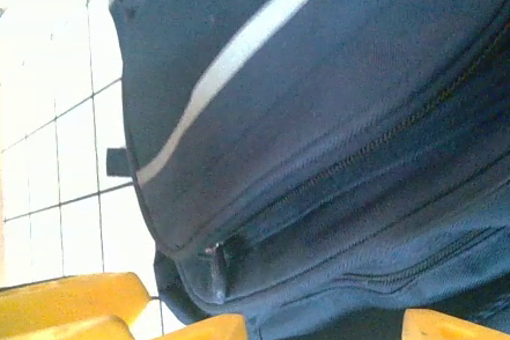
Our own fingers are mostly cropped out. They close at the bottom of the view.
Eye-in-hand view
please estimate depth for the backpack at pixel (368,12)
Answer in centimetres. Reply in plain English.
Looks like 13.1 centimetres.
Sideways, where's the backpack compared to the fingertips, in centimetres? Reply in plain English.
1.4 centimetres right.
Would the jaws have to travel up or down in the wrist-cam image to be aimed directly at the backpack? Reply in plain English.
The gripper should go up.
